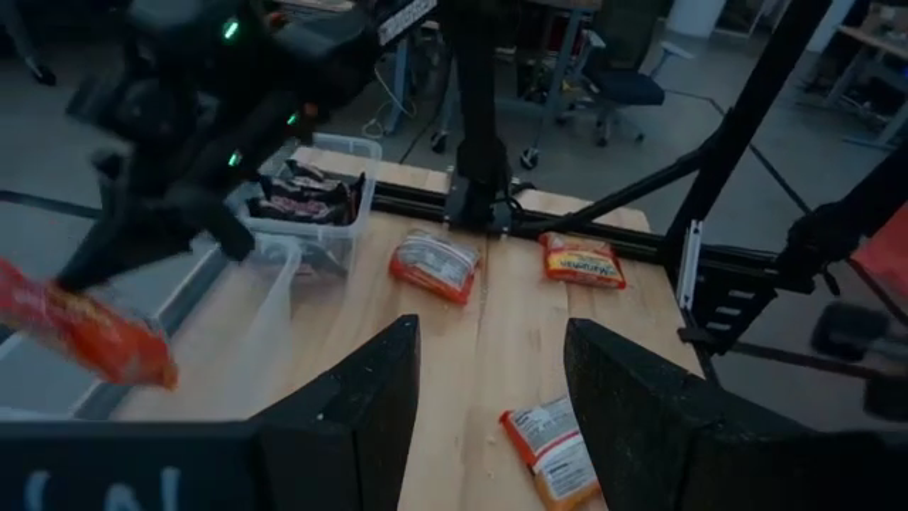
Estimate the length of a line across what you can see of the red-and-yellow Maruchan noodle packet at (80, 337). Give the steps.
True size ~ 4.0 cm
Opposite edges: (71, 358), (98, 301)
Size in pixels = sqrt((98 - 71)**2 + (358 - 301)**2) = 63 px
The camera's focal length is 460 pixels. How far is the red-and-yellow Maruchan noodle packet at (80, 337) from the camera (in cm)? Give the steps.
Distance from the camera = focal length * true size / size in pixels = 460 * 4.0 / 63 = 29.2 cm
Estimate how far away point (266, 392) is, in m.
0.531
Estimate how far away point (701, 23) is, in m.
5.299
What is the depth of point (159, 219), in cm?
31.6
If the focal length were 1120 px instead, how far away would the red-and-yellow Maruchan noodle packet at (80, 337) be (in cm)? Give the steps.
Distance from the camera = focal length * true size / size in pixels = 1120 * 4.0 / 63 = 71.1 cm
